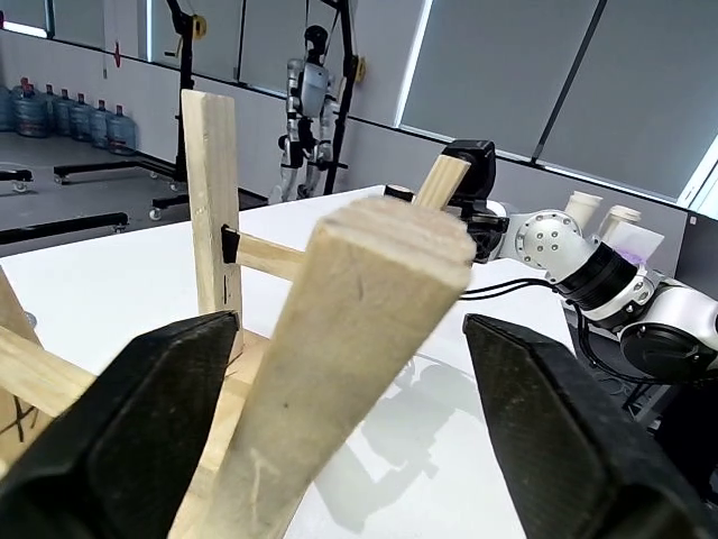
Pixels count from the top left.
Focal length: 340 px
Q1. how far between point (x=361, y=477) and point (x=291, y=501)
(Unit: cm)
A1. 18.7 cm or so.

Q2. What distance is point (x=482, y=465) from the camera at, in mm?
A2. It's roughly 311 mm from the lens.

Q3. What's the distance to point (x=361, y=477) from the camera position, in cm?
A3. Roughly 27.1 cm from the viewpoint.

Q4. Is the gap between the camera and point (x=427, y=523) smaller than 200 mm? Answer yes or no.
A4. No.

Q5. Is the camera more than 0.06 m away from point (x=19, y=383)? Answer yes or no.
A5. Yes.

